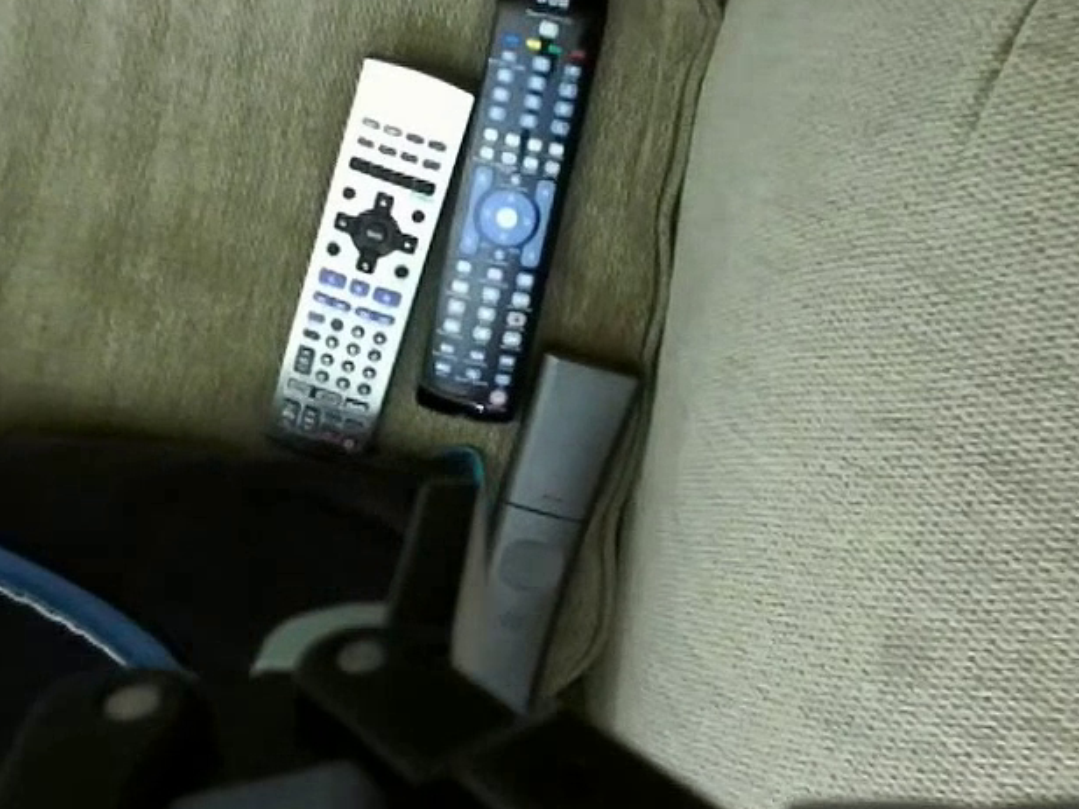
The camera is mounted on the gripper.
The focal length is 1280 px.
- distance between the silver-faced Panasonic remote at x=401, y=153 and the black remote at x=526, y=126 (inches): 2.3
- the black remote at x=526, y=126 depth from viewpoint (inches): 22.5
- width of the silver-faced Panasonic remote at x=401, y=153 (inches): 2.0
- the silver-faced Panasonic remote at x=401, y=153 longest dimension (inches): 7.2
